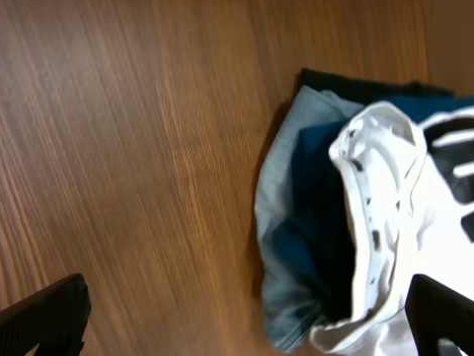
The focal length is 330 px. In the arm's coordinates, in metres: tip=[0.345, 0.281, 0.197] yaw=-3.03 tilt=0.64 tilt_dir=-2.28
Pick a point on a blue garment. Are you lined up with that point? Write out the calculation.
Blue garment: pixel (312, 237)
Going straight down, the gripper lands at: (131, 204)
Error right in the picture ≈ 0.131 m
Error up in the picture ≈ -0.025 m
Picture right, in the arm's axes = (cos(yaw), sin(yaw)) = (cos(-3.03), sin(-3.03)) = (-0.994, -0.111)
Picture up, in the arm's axes = (-sin(yaw), cos(yaw)) = (0.111, -0.994)
Move = error right · picture right + error up · picture up = 0.131 · (-0.994, -0.111) + (-0.025) · (0.111, -0.994) = (-0.133, 0.010) m
Goal = tip + move = (0.345, 0.281) + (-0.133, 0.010) = (0.212, 0.291) m
Distance to move = √((-0.133)² + 0.010²) = 0.133 m
Lined up (within 0.02 m)? 0.133 ≥ 0.02, so no
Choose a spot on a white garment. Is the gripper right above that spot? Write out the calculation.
White garment: pixel (436, 173)
Going straight down, the gripper lands at: (131, 204)
Error right in the picture ≈ 0.184 m
Error up in the picture ≈ 0.031 m
Picture right, in the arm's axes = (cos(yaw), sin(yaw)) = (cos(-3.03), sin(-3.03)) = (-0.994, -0.111)
Picture up, in the arm's axes = (-sin(yaw), cos(yaw)) = (0.111, -0.994)
Move = error right · picture right + error up · picture up = 0.184 · (-0.994, -0.111) + 0.031 · (0.111, -0.994) = (-0.179, -0.051) m
Goal = tip + move = (0.345, 0.281) + (-0.179, -0.051) = (0.166, 0.230) m
Distance to move = √((-0.179)² + (-0.051)²) = 0.186 m
Lined up (within 0.02 m)? 0.186 ≥ 0.02, so no
